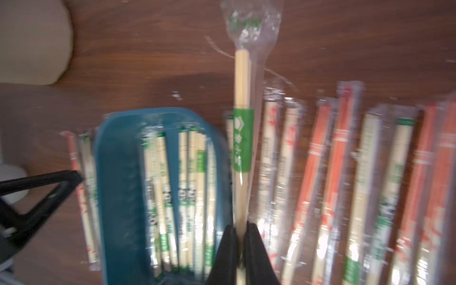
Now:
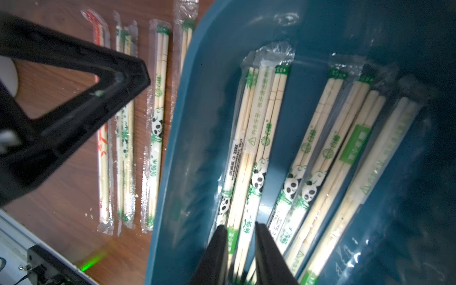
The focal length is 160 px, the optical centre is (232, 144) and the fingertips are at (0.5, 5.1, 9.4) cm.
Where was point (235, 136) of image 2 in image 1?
[145, 176]
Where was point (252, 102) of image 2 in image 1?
[150, 155]
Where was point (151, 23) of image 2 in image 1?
[98, 127]
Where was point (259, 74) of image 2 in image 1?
[149, 140]
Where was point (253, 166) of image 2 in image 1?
[161, 190]
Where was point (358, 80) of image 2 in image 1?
[190, 130]
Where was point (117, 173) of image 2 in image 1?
[95, 222]
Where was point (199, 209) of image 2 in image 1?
[137, 226]
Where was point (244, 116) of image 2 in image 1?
[148, 163]
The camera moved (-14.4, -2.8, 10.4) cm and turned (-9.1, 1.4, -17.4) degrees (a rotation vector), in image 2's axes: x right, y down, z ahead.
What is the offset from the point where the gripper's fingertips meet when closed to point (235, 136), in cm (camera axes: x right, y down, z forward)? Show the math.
In image 1: (145, 176)
Lens distortion: small
Corrected for the turn = (145, 176) rotated by (9.1, -1.4, 17.4) degrees = (139, 123)
Disparity in x = 139 − 235 = -96 px
Pixels from centre = 139 − 232 = -93 px
Depth = (focal length × move right − pixels from centre × move ahead) / disparity = (160 × (-14.4) − (-93) × 10.4) / (-96) = (-2304 − (-967.2)) / (-96) = -1336.8 / (-96) = 13.9 cm
Right of the camera = (x − centre x) × depth / focal length = (235 − 232) × 13.9 / 160 = 0.3 cm
Down from the camera = (y − centre y) × depth / focal length = (136 − 144) × 13.9 / 160 = -0.7 cm
From the fingertips = (right, down, depth) − fingertips = (0.3, -0.7, 13.9) − (0.5, 5.1, 9.4) = (-0.2, -5.8, 4.5) cm
Is that point where the fingertips would close? no
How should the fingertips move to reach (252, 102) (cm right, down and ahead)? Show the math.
In image 1: (150, 155)
Lens distortion: small
Corrected for the turn = (150, 155) rotated by (9.1, -1.4, 17.4) degrees = (148, 104)
Disparity in x = 148 − 252 = -104 px
Pixels from centre = 148 − 232 = -84 px
Depth = (focal length × move right − pixels from centre × move ahead) / disparity = (160 × (-14.4) − (-84) × 10.4) / (-104) = (-2304 − (-873.6)) / (-104) = -1430.4 / (-104) = 13.8 cm
Right of the camera ≈ 1.7 cm
Down from the camera ≈ -3.4 cm
From the fingertips = (right, down, depth) − fingertips = (1.7, -3.4, 13.8) − (0.5, 5.1, 9.4) = (1.2, -8.5, 4.4) cm
Is that point where the fingertips would close? no
